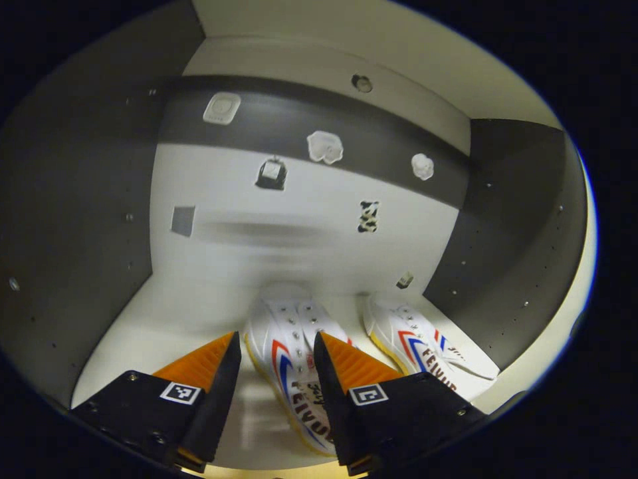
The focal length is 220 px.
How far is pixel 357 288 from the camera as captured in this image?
0.344 m

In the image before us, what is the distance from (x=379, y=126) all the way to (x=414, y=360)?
320mm

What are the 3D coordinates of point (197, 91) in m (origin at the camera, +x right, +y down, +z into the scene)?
(-0.139, -0.214, 0.170)

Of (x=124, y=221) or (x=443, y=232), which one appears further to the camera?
(x=443, y=232)

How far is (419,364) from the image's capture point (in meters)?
0.156

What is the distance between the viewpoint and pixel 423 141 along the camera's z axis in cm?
27.2

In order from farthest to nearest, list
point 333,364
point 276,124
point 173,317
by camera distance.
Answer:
point 276,124 > point 173,317 > point 333,364

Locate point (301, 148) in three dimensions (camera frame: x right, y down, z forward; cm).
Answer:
(-1.8, -12.7, 23.7)

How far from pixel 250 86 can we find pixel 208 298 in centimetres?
31.9

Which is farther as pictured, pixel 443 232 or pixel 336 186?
pixel 443 232

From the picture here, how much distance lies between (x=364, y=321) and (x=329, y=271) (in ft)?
0.327

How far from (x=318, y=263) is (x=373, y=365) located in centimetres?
21.4

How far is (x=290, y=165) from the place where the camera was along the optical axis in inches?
9.58

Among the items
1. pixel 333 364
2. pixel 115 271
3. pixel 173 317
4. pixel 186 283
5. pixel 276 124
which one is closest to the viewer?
pixel 333 364

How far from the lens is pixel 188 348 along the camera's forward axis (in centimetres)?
15.5

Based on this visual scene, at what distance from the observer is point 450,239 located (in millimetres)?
353

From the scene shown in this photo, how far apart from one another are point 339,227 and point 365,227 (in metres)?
0.040

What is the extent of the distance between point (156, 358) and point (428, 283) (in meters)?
0.458

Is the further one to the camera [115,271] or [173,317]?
[173,317]

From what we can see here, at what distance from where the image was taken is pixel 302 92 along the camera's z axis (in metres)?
0.207

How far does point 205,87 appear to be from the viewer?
0.559 feet

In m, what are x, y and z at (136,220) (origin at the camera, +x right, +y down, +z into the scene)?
(-0.199, -0.025, 0.170)

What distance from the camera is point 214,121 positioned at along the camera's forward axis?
0.195 metres
